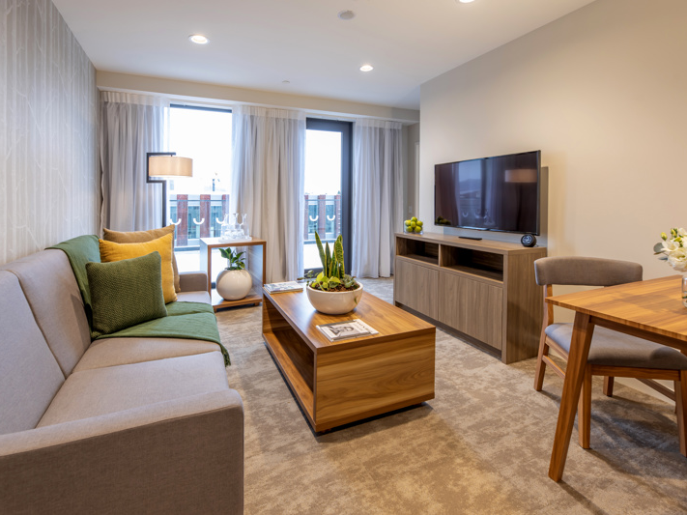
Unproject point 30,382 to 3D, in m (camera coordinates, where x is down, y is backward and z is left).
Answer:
(0.41, -1.29, 1.03)

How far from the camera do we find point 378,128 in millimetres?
5526

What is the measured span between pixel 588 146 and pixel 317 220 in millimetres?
3659

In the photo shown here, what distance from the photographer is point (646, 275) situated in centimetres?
230

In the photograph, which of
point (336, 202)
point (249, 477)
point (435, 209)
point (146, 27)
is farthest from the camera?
point (336, 202)

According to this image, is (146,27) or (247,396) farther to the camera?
(146,27)

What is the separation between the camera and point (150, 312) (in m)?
2.20

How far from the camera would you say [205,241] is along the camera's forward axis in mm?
4253

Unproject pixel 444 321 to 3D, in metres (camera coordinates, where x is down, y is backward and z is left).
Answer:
(0.56, -3.35, -0.89)

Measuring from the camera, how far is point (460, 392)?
7.48 feet

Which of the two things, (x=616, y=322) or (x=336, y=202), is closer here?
(x=616, y=322)

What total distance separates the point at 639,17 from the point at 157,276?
3.24m

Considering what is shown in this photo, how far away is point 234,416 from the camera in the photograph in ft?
3.24

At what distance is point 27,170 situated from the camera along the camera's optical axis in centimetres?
220

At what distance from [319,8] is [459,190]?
1914mm

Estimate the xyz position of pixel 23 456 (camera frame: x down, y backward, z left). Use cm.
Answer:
(41, -81, 66)

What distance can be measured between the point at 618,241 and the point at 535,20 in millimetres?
1713

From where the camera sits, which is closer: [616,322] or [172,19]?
[616,322]

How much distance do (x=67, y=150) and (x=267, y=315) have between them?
6.51ft

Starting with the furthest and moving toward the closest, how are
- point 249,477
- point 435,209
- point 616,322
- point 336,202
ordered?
point 336,202 → point 435,209 → point 249,477 → point 616,322

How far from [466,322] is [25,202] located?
3026 mm

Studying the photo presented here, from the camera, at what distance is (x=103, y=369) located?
5.43ft

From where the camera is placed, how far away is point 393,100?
16.6ft
